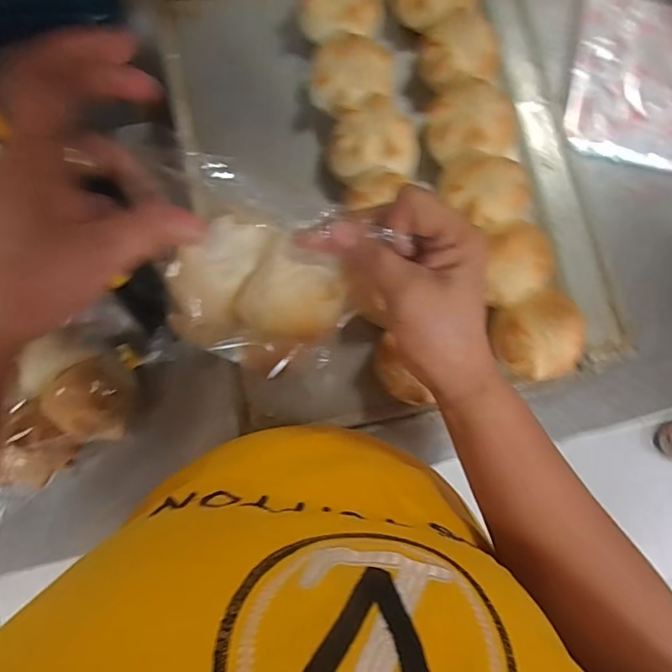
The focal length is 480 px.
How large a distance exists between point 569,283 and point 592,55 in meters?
0.27

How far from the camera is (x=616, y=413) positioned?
0.49 meters

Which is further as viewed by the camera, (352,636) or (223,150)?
(223,150)

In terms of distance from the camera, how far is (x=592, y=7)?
21.17 inches

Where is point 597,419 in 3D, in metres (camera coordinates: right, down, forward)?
(0.266, 0.085, 0.487)

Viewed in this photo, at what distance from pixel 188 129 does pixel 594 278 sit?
422mm

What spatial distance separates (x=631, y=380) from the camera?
0.49 meters

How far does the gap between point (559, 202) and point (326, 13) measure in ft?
0.96

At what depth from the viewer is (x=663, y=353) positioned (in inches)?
19.50

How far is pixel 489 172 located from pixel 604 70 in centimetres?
22.3

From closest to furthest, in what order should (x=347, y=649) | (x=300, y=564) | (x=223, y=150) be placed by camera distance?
(x=347, y=649) < (x=300, y=564) < (x=223, y=150)

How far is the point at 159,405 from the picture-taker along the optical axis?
516mm

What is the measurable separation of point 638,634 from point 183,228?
0.30 meters

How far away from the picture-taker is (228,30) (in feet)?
1.55

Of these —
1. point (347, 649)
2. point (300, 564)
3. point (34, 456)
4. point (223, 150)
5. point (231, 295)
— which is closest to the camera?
point (347, 649)

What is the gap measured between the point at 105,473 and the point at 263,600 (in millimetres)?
394

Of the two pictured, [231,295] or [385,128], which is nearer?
[231,295]

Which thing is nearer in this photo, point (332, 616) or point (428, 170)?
point (332, 616)

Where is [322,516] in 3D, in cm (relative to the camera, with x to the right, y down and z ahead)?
(-0.7, 9.0, 24.0)

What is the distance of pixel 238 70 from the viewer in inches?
18.58

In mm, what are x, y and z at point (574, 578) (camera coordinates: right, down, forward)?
(124, 126, 249)

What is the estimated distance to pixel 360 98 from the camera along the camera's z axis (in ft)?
1.44

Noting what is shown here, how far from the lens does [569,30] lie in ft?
1.75
